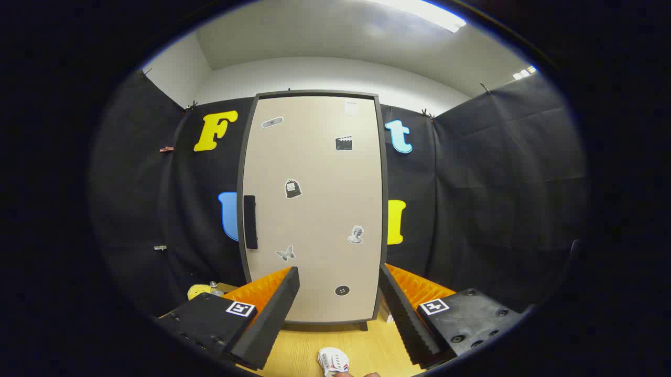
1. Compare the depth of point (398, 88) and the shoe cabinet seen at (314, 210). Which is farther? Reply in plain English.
Point (398, 88) is more distant.
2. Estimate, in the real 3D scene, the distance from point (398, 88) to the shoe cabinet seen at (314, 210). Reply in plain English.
Estimated: 54.9in.
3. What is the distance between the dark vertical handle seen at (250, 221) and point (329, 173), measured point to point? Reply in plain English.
Best guess: 8.9in.
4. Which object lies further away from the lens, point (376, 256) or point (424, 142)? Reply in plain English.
The farther one is point (424, 142).
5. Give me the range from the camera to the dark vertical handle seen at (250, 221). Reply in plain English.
14.0in.
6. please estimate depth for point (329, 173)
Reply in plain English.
Estimated at 15.6in.
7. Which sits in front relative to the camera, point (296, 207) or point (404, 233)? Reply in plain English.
Going with point (296, 207).
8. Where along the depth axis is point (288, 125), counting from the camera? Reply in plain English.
Depth: 15.3in.
